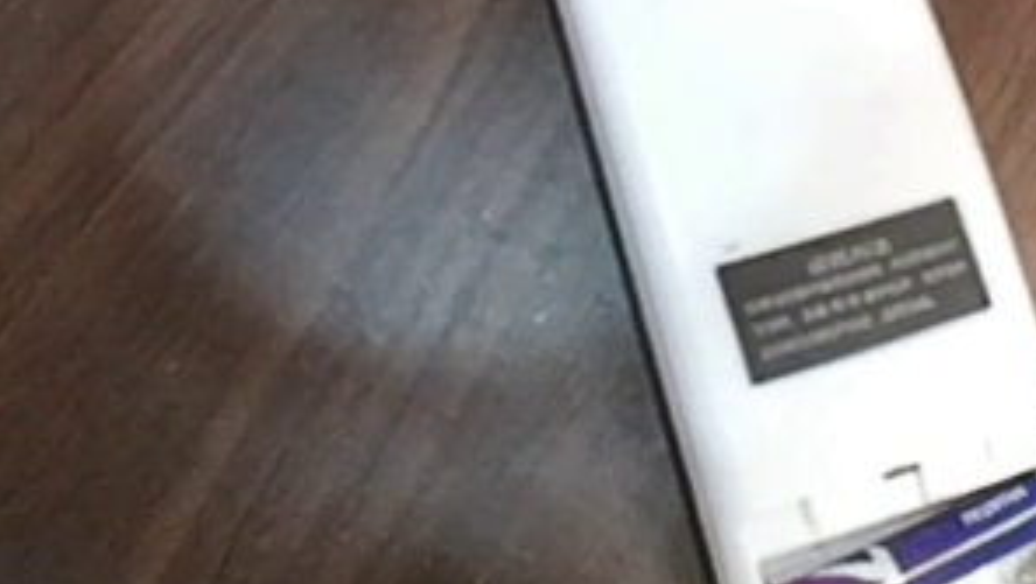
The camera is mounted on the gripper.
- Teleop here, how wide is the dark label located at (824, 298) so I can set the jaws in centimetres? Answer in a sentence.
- I'd say 1.6 cm.
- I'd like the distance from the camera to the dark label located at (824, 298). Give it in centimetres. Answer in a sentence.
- The dark label located at (824, 298) sits about 15.5 cm away.
